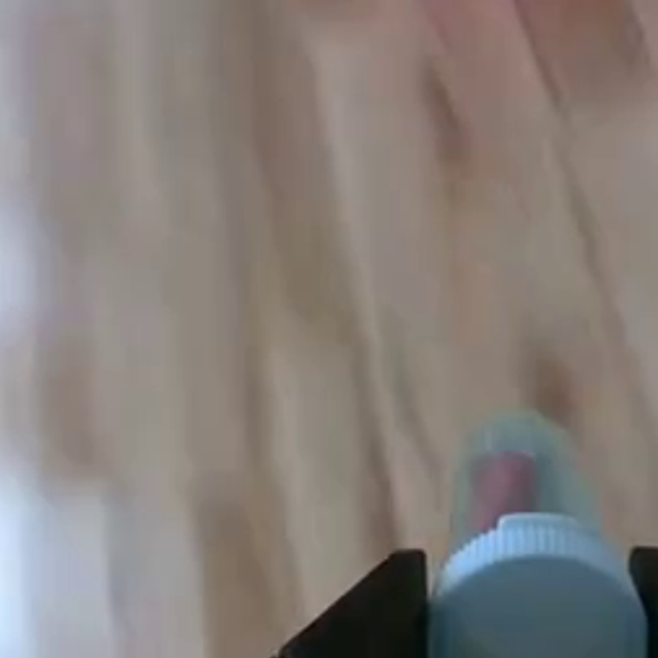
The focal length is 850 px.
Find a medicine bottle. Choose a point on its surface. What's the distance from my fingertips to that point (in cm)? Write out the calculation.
Where the fingertips would meet: pixel (536, 593), depth ~ 11.0 cm
Medicine bottle: pixel (529, 609), depth ~ 9.3 cm
Ahead = object depth - fingertip depth = 9.3 - 11.0 = -1.7 cm
Right of the fingertips ~ -0.2 cm
Down from the fingertips ~ -0.1 cm
Straight-line distance = sqrt(ahead**2 + right**2 + down**2) = sqrt((-1.7)**2 + (-0.2)**2 + (-0.1)**2) = 1.7 cm
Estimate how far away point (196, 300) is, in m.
0.37
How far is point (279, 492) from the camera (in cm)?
33.2
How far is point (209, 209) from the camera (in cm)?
37.4
